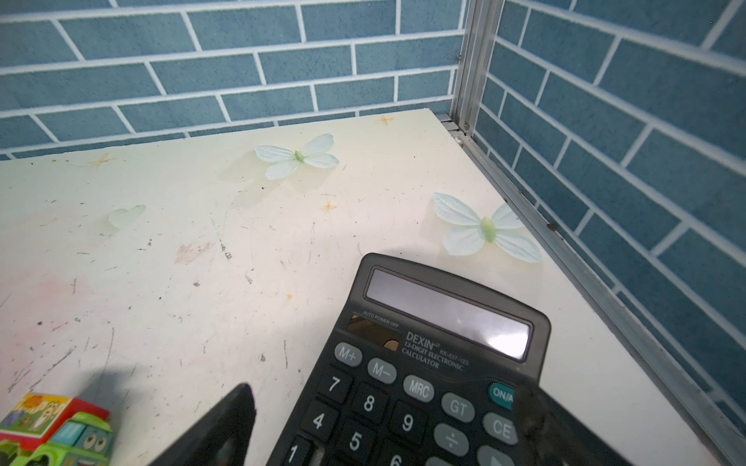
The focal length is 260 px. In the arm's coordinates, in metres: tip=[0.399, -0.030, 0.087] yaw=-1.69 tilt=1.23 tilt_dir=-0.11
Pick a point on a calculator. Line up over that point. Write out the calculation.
Calculator: at (423, 362)
Spot straight below the gripper: (379, 428)
Error right in the image: about 0.025 m
Error up in the image: about 0.028 m
Image right, in the arm's axes = (cos(yaw), sin(yaw)) = (cos(-1.69), sin(-1.69)) = (-0.119, -0.993)
Image up, in the arm's axes = (-sin(yaw), cos(yaw)) = (0.993, -0.119)
Move = error right * image right + error up * image up = 0.025 * (-0.119, -0.993) + 0.028 * (0.993, -0.119) = (0.025, -0.028) m
New position = tip + move = (0.399, -0.030) + (0.025, -0.028) = (0.424, -0.058) m
Distance to move = sqrt(0.025^2 + (-0.028)^2) = 0.038 m
Lined up to begin with (within 0.02 m)? 0.038 >= 0.02, so no
